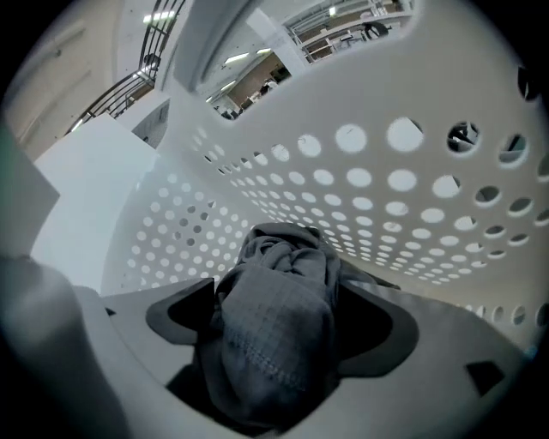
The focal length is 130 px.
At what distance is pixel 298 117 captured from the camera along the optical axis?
0.03 metres

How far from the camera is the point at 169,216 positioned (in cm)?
10.8

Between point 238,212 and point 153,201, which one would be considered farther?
point 238,212

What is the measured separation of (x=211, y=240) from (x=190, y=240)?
0.02m

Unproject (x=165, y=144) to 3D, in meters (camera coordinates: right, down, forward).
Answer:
(-0.094, -0.065, 0.085)

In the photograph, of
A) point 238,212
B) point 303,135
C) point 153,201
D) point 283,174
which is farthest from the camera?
point 238,212

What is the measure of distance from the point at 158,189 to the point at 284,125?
0.13m

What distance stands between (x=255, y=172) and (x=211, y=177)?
0.06 metres

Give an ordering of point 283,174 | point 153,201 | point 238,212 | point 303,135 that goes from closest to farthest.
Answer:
point 303,135 → point 283,174 → point 153,201 → point 238,212

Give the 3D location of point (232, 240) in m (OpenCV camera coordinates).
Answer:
(-0.050, 0.027, 0.150)

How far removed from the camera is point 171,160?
0.320 ft

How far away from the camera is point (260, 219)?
0.16m

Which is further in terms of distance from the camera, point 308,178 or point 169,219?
point 169,219

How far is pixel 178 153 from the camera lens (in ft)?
0.31

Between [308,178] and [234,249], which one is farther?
[234,249]

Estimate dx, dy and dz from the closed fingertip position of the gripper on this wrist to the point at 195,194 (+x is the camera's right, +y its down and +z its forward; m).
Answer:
(-0.073, -0.077, 0.013)

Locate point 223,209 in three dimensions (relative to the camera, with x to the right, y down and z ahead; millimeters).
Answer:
(-56, -9, 140)

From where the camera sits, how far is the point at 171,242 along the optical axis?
11.1 centimetres

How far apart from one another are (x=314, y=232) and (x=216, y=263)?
0.380ft

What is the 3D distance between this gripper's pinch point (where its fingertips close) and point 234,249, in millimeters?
64

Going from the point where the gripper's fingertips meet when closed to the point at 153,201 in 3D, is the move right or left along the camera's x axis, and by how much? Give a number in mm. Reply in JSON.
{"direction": "left", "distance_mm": 107}

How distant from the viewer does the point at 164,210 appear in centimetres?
10.4

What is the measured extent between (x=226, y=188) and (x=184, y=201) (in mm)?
45

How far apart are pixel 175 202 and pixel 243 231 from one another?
0.269 ft

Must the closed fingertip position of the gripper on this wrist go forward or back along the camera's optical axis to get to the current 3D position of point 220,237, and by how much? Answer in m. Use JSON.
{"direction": "forward", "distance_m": 0.035}

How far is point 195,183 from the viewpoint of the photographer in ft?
0.38

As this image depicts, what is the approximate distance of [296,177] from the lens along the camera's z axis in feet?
0.20
